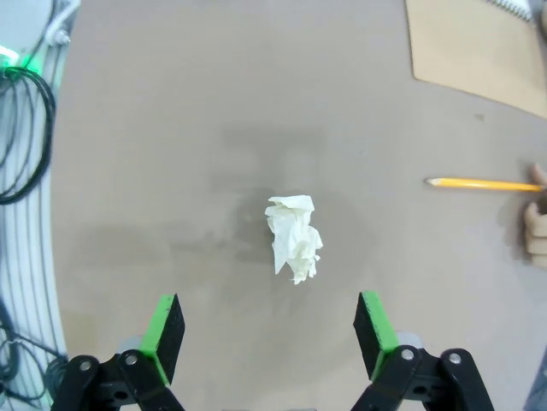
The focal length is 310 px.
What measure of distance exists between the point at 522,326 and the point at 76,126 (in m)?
0.528

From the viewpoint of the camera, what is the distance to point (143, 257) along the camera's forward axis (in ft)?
0.793

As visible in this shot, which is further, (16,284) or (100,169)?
(16,284)

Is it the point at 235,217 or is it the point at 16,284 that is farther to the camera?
the point at 16,284

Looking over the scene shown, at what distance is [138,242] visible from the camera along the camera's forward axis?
0.789 feet

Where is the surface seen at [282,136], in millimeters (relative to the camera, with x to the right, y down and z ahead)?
(7, -61, 241)

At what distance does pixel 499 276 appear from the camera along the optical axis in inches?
10.39

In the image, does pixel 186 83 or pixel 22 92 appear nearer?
pixel 186 83

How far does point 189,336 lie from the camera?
24.9 centimetres

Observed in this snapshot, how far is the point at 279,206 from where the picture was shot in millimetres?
219

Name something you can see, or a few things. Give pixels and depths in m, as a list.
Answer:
- ball [294, 238]: 0.210 m

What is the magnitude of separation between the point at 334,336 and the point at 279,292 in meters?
0.066

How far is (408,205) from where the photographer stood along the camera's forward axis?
0.824 ft

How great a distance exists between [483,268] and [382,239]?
126 mm

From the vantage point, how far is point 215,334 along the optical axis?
25.0 centimetres

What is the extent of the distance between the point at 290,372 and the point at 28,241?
421 millimetres

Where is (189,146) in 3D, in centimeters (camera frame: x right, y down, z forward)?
(-6.7, -5.3, 23.7)

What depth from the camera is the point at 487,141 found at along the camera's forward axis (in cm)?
25.2
